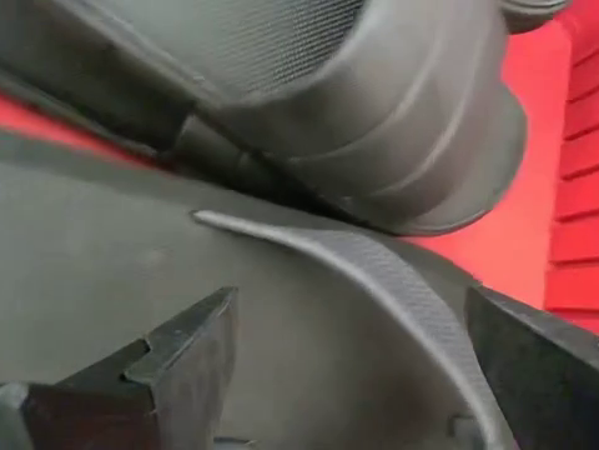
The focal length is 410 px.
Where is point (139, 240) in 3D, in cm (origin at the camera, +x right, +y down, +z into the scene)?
(-4.7, 0.5, 12.1)

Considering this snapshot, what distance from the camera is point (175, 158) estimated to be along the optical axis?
14.9 cm

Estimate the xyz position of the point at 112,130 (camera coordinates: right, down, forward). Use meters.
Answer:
(-0.067, -0.034, 0.148)

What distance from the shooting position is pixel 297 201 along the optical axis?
16.0cm

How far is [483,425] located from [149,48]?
0.503ft

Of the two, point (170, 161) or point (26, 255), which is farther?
point (170, 161)

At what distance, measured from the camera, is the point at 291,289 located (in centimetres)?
14.3

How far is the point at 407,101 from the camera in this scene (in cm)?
12.3

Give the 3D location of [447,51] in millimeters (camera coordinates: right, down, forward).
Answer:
(48, -56, 128)

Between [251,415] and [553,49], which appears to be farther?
[553,49]

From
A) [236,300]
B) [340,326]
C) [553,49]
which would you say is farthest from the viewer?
[553,49]

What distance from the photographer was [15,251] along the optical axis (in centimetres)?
10.7

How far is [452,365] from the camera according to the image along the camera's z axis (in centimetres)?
12.1

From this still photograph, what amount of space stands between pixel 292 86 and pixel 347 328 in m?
0.088

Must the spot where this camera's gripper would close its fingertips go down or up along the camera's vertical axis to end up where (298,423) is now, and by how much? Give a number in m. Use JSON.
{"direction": "down", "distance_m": 0.049}

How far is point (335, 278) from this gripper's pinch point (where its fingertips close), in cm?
4.1

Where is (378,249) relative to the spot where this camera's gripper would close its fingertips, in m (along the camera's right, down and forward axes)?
(0.012, -0.012, 0.028)

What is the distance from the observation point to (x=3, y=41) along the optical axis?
0.129 meters

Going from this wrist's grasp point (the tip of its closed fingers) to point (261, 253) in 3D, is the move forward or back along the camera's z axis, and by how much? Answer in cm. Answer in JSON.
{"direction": "forward", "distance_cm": 3.0}

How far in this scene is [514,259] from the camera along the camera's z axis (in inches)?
10.14

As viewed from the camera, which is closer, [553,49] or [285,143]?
[285,143]

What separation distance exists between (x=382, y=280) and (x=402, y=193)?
1.53 inches

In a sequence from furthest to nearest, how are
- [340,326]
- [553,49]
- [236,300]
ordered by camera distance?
[553,49] > [340,326] > [236,300]

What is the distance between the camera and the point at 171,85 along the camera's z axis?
12.5 cm

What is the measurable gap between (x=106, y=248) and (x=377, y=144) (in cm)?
8.6

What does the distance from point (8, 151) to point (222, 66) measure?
63 millimetres

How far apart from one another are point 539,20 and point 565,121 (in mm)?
136
